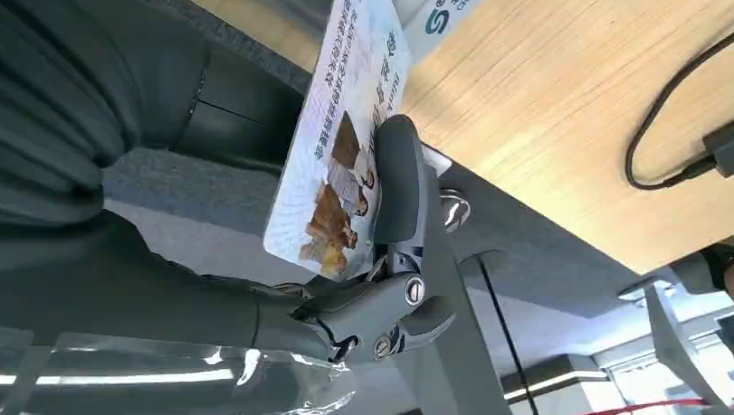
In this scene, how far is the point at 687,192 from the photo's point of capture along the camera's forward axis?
331mm

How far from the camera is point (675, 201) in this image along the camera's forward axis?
34.1 cm

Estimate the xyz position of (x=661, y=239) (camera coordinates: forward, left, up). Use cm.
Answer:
(40.0, -30.8, -3.3)

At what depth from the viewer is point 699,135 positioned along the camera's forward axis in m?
0.272

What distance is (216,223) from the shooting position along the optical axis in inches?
61.62

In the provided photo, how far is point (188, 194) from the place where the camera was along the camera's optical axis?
1.414 metres

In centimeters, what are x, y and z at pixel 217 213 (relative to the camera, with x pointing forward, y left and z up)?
(152.2, 57.6, -2.5)

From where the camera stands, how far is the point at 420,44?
0.143 metres

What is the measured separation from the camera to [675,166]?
0.300 m

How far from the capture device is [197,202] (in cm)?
144.9

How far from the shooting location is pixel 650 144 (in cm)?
27.2
